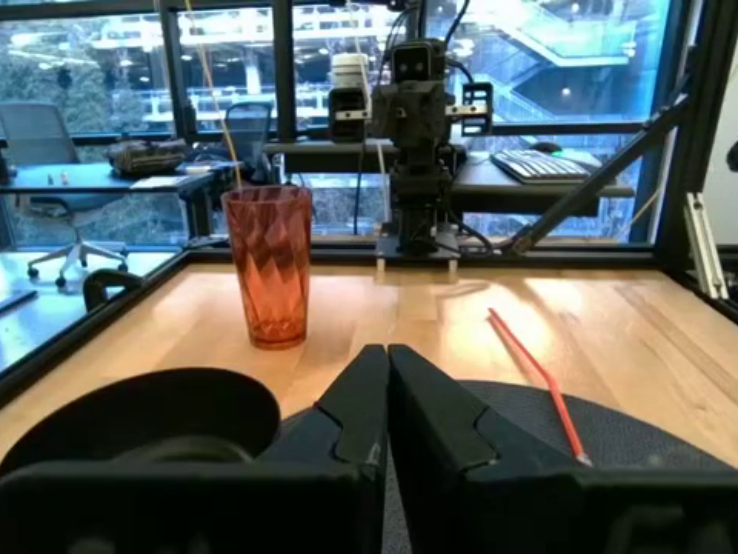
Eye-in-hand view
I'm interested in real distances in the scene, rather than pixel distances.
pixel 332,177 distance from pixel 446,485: 115.4cm
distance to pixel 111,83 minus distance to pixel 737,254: 239.9cm
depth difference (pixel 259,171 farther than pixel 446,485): 284.6cm
